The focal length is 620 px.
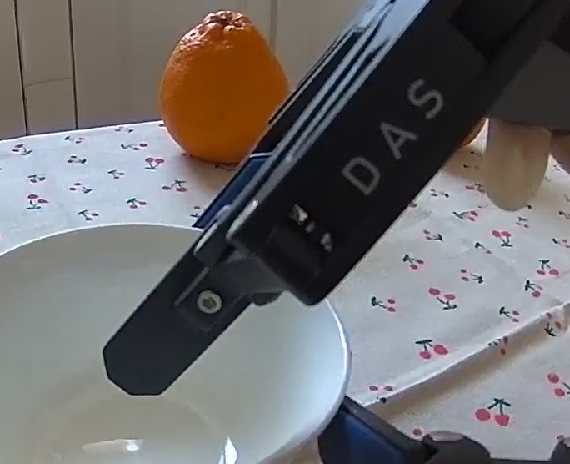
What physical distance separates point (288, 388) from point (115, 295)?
0.066m

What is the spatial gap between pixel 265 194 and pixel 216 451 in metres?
0.105

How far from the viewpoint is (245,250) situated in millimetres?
96

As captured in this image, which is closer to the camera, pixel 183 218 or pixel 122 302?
pixel 122 302

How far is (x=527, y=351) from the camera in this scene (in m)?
0.257

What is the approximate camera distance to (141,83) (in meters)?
1.016

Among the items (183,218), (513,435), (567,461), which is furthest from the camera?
(183,218)

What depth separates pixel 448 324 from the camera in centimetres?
26.9

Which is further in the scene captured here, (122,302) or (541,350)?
(541,350)

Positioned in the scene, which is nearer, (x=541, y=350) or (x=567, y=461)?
(x=567, y=461)

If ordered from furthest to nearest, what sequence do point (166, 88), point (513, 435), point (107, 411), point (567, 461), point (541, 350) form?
point (166, 88)
point (541, 350)
point (513, 435)
point (107, 411)
point (567, 461)

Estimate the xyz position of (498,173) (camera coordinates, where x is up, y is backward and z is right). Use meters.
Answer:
(0.014, -0.149, 0.054)

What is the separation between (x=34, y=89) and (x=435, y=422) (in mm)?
883

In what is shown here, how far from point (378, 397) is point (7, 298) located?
0.438ft

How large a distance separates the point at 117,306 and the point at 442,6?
0.462ft

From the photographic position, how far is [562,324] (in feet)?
0.907

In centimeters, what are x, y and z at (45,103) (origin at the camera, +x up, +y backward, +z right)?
(21.1, -93.8, -38.0)

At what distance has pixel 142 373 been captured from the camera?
0.134m

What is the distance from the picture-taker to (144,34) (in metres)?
0.977

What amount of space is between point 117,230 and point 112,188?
158 mm

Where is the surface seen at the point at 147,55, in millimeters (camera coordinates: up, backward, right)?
(298, -999, -221)

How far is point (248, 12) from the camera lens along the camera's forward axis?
106.6cm

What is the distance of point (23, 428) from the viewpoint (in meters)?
0.158
